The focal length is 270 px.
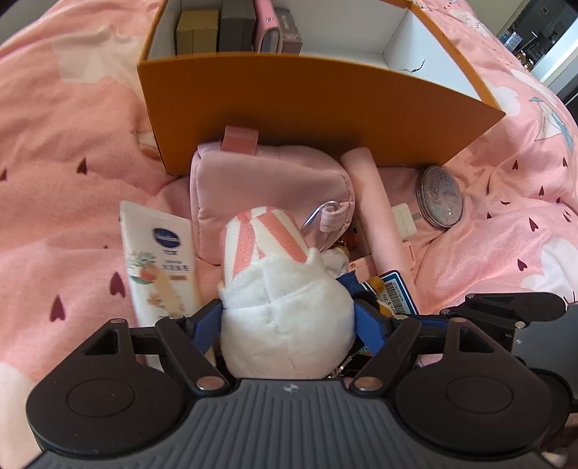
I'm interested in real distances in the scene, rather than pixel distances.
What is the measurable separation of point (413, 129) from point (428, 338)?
0.178 m

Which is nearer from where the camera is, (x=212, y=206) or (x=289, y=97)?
(x=289, y=97)

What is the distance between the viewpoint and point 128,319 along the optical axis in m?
0.109

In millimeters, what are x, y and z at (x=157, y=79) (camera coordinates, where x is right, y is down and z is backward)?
(-70, -84, -111)

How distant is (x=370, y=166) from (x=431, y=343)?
0.517 ft

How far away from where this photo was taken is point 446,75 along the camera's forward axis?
229 mm

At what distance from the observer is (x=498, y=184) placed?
0.270 meters

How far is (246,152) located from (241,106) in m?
0.030

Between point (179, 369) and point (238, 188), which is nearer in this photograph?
point (179, 369)

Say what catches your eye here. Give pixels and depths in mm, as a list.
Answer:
- white cream tube (159, 267): 130 mm
- pink pouch (267, 187): 172 mm
- orange box (289, 100): 149 mm
- white plush toy (285, 325): 117 mm

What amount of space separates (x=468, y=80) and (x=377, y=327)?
0.276 meters

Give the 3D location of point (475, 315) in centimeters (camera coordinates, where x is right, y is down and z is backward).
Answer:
(12.4, 5.0, -14.4)

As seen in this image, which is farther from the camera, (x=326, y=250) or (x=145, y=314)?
(x=326, y=250)

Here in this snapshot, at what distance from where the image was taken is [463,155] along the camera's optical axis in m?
0.303

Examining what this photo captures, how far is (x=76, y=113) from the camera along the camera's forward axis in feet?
0.482

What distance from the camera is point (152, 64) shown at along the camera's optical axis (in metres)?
0.100

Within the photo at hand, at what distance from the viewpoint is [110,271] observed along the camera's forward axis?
0.119 meters

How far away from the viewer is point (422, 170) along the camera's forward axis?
26.1 cm
